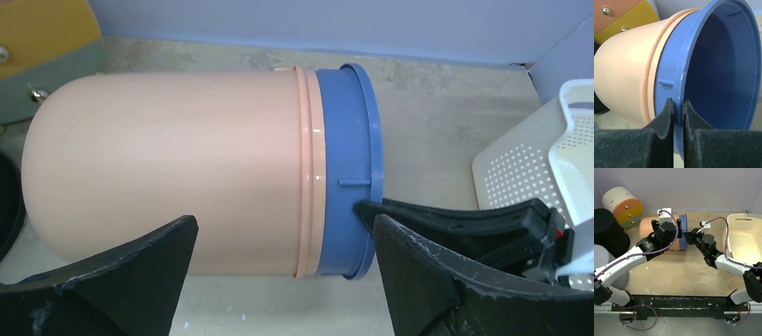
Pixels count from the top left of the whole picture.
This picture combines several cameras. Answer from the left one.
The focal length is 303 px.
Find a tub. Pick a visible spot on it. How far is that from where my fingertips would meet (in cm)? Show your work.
Where the fingertips would meet: pixel (286, 220), depth ≈ 14.8 cm
Tub: pixel (175, 168), depth ≈ 22.8 cm
Forward = object depth - fingertip depth = 22.8 - 14.8 = 8.0 cm
Right of the fingertips ≈ -8.8 cm
Down from the fingertips ≈ -2.5 cm
Total distance = √(forward² + right² + down²) = √(8.0² + (-8.8)² + (-2.5)²) = 12.2 cm
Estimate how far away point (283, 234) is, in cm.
25.4
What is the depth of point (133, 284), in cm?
9.0
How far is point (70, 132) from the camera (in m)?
0.232
